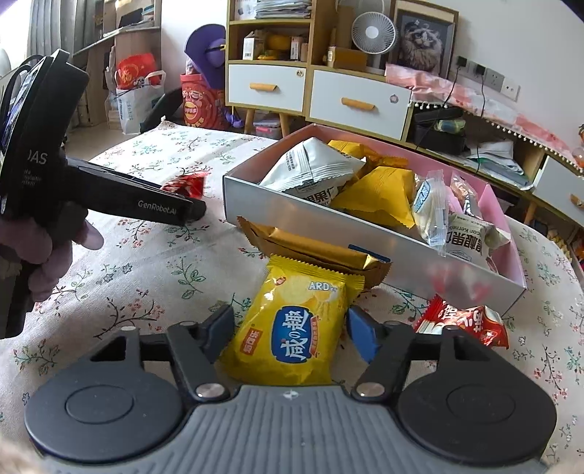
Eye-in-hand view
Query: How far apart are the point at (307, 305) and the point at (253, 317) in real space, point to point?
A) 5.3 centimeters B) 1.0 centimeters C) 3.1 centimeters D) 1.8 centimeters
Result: C) 3.1 centimeters
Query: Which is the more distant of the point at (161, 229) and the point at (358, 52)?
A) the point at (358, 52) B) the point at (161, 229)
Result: A) the point at (358, 52)
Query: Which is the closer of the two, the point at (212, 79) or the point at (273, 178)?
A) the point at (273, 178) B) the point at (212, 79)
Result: A) the point at (273, 178)
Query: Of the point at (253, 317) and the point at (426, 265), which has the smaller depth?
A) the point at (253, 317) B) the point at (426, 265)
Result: A) the point at (253, 317)
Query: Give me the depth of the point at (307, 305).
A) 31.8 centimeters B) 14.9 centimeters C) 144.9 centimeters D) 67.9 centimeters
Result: B) 14.9 centimeters
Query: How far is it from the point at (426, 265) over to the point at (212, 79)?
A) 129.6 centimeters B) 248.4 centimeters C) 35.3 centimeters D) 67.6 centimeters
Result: A) 129.6 centimeters
